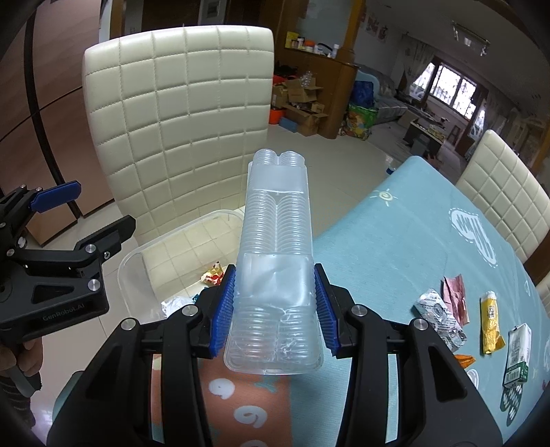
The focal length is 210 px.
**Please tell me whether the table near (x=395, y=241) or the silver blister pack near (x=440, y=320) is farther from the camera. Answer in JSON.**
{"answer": "table"}

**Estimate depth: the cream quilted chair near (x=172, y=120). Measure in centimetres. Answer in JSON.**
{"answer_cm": 32.9}

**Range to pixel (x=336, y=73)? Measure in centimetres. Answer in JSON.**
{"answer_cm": 159.3}

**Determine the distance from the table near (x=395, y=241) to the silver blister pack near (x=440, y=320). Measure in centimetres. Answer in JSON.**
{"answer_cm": 11.1}

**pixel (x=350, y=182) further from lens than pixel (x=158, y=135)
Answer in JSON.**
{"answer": true}

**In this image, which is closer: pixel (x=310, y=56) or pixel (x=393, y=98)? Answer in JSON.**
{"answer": "pixel (x=310, y=56)"}

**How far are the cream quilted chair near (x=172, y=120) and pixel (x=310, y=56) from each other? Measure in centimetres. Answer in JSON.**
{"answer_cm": 205.2}

